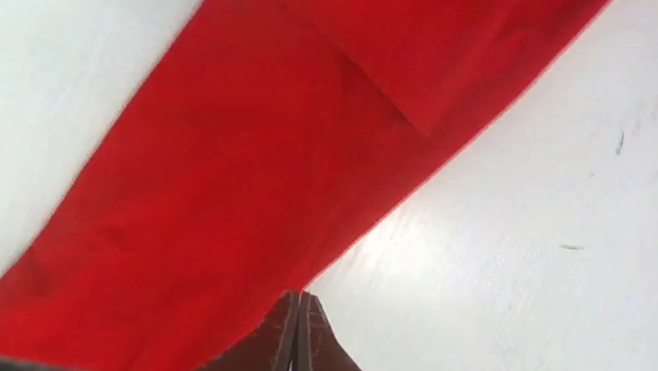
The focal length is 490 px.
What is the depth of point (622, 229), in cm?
37.6
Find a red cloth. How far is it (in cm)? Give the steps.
Position in the image: (362, 39)
Edges: (168, 50), (354, 238)
Apparent size = √((354 - 168)² + (238 - 50)²) = 264 px
True size ≈ 17.4 cm
Distance = focal length · true size / apparent size = 490 · 17.4 / 264 = 32.3 cm
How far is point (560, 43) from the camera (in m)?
0.33
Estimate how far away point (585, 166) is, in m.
0.36
